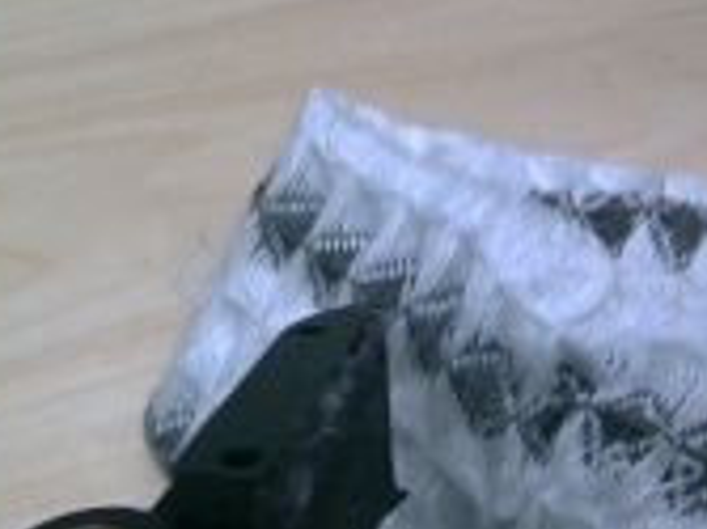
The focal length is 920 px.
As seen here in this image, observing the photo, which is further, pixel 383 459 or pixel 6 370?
pixel 6 370

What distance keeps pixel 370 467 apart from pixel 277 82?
125 mm

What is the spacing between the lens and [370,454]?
89mm

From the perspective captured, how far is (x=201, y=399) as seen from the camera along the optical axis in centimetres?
12.8

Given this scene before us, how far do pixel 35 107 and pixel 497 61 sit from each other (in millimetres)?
94

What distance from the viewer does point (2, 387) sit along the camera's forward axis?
17.0 cm

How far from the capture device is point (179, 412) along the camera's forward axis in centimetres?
13.0

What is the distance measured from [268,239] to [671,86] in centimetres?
9.3

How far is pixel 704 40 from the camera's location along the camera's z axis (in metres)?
0.184

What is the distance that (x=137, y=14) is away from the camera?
0.720ft

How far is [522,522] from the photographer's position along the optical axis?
9.8 centimetres

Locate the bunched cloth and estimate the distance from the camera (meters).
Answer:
[603,454], 0.096 meters

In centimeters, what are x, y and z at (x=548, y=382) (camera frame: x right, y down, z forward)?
(2.2, 1.3, 10.2)

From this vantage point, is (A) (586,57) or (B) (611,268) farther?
(A) (586,57)

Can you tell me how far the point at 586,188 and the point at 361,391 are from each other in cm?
5.7

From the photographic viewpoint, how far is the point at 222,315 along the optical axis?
0.136 meters

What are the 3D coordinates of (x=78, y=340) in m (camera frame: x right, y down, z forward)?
(-0.046, 0.014, 0.172)

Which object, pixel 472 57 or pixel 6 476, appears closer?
pixel 6 476
